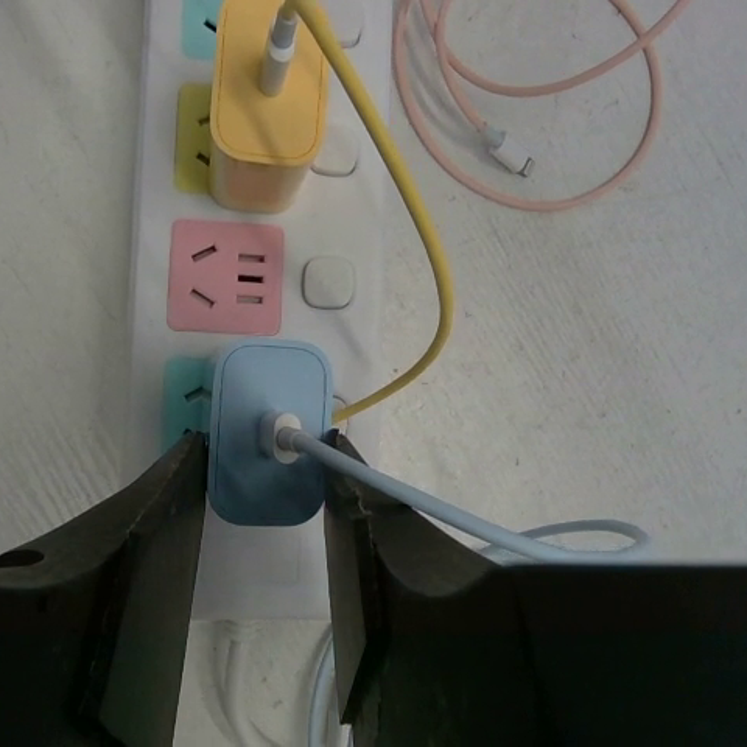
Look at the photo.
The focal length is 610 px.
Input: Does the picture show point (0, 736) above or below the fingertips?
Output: below
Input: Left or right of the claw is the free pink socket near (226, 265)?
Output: left
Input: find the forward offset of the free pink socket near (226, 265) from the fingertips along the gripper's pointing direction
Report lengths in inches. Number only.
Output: 2.3
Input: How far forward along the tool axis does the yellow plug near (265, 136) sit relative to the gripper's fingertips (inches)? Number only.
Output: 2.0
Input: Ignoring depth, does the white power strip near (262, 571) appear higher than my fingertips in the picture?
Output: no
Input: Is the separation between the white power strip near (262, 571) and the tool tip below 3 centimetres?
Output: no
